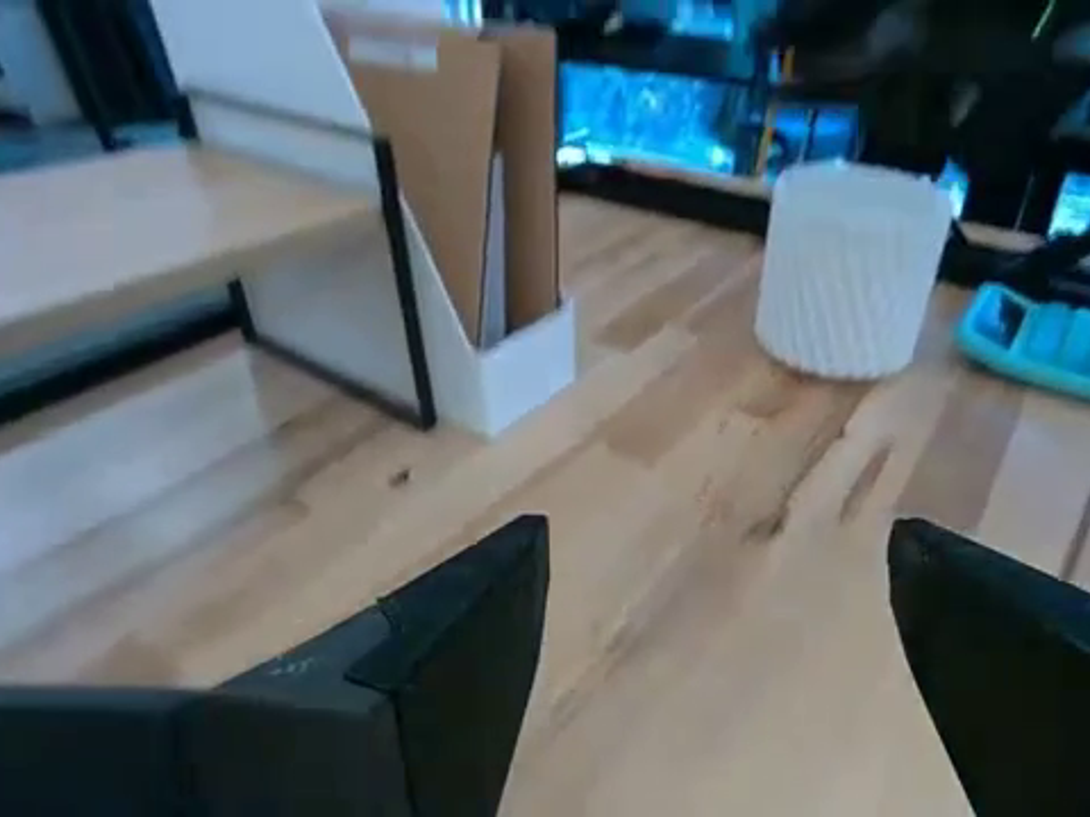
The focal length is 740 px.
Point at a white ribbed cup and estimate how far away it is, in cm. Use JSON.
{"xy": [859, 268], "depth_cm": 48.6}
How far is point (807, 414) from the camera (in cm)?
49.4
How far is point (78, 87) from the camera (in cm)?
313.6
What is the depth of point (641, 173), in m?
0.892
